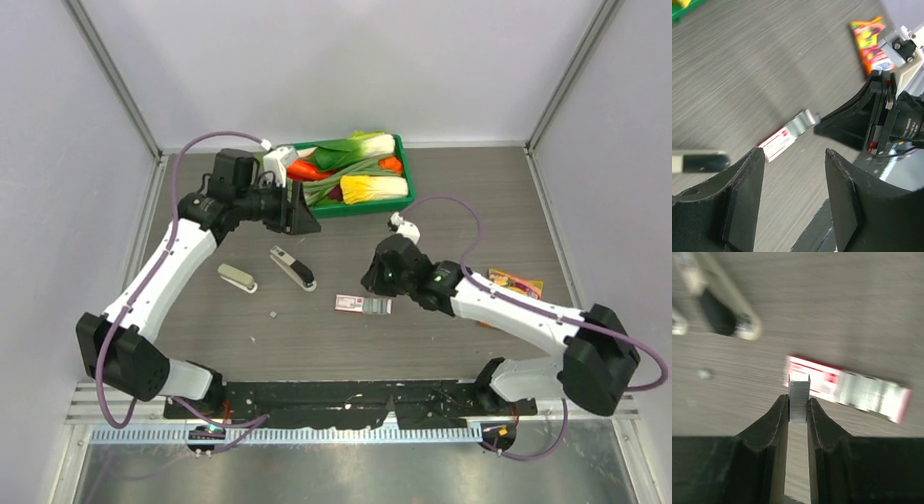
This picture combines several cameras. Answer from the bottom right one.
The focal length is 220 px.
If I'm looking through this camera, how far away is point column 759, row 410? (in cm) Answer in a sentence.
The distance between the lens and point column 759, row 410 is 31.1 centimeters.
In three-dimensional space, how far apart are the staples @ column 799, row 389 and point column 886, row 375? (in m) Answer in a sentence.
distance from the staples @ column 799, row 389 to point column 886, row 375 is roughly 0.118 meters
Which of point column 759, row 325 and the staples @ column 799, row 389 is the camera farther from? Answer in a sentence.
Seen from the camera, of point column 759, row 325 and the staples @ column 799, row 389 the further one is point column 759, row 325.
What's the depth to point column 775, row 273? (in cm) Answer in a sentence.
Point column 775, row 273 appears at a camera distance of 26.0 centimeters.
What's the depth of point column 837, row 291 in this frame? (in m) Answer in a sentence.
The camera is separated from point column 837, row 291 by 0.229 meters.
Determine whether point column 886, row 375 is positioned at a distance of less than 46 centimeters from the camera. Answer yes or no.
yes
